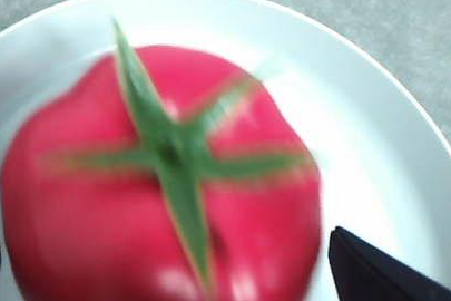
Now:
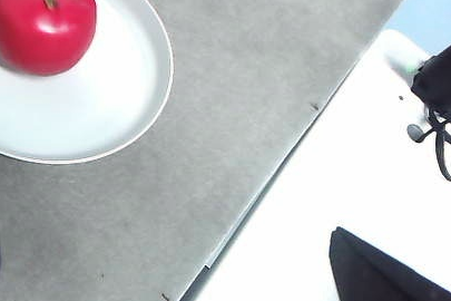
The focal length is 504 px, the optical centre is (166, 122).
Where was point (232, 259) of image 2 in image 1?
out of view
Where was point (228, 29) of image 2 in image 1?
out of view
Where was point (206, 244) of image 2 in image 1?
out of view
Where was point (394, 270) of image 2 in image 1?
on the gripper
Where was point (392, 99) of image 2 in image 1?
out of view
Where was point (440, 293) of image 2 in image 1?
on the gripper
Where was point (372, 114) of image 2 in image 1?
out of view
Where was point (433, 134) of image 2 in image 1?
out of view
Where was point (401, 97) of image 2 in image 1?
out of view
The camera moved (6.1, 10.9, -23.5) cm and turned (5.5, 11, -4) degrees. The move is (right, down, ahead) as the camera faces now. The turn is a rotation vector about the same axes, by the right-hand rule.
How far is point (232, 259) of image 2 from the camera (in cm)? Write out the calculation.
Same point in image 1: out of view, so can't triangulate
Depth ≈ 37.3 cm
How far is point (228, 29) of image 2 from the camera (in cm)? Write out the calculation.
Same point in image 1: out of view, so can't triangulate
Depth ≈ 46.5 cm
